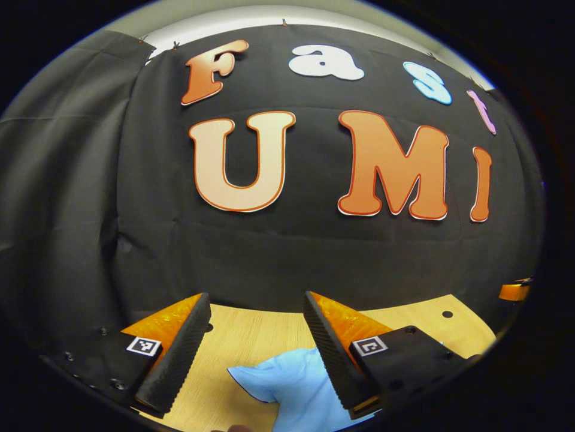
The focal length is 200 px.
camera depth of the table at <258, 336> (m): 0.448
point <200, 357> distance to camera (m): 0.324
lens-to-point <230, 354> distance (m): 0.360
